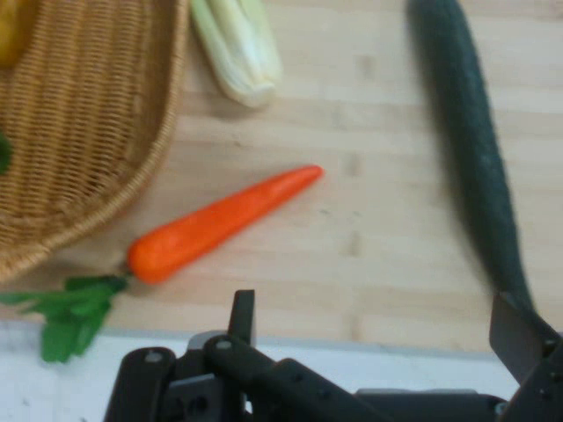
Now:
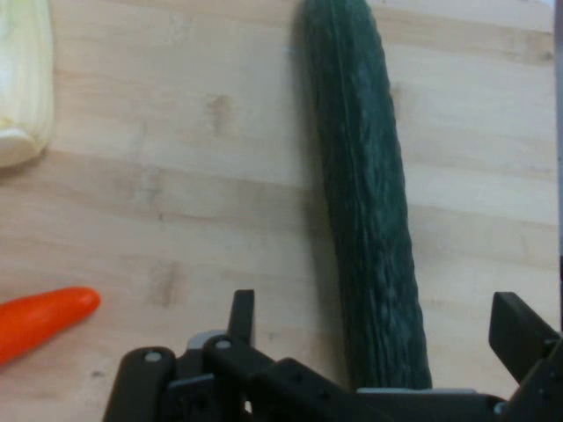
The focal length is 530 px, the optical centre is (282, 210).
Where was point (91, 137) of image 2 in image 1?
[296, 87]
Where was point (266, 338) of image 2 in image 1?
[414, 190]
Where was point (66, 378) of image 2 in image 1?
[307, 217]
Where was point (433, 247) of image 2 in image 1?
[504, 134]
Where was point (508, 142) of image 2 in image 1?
[543, 70]
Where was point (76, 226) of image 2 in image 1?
[297, 137]
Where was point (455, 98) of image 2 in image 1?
[509, 46]
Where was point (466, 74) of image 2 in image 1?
[514, 31]
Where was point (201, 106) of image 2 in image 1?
[356, 64]
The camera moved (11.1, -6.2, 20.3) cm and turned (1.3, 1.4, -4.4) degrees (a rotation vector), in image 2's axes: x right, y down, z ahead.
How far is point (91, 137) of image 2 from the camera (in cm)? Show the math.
Same point in image 1: (296, 87)
Lens distortion: small
With the camera's turn undone = (296, 87) rotated by (-1.3, -1.4, 4.4) degrees = (292, 101)
Parallax in x = 292 - 91 = 201 px
Pixels from centre = 292 - 282 = 10 px
Depth = (focal length * move right - pixels from centre * move ahead) / parallax = (530 * 11.1 - 10 * 20.3) / 201 = (5883 - 203) / 201 = 5680 / 201 = 28.3 cm
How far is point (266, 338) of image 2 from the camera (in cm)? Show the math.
Same point in image 1: (414, 190)
Lens distortion: small
With the camera's turn undone = (414, 190) rotated by (-1.3, -1.4, 4.4) degrees = (401, 212)
Parallax in x = 401 - 266 = 135 px
Pixels from centre = 401 - 282 = 119 px
Depth = (focal length * move right - pixels from centre * move ahead) / parallax = (530 * 11.1 - 119 * 20.3) / 135 = (5883 - 2415.7) / 135 = 3467.3 / 135 = 25.7 cm
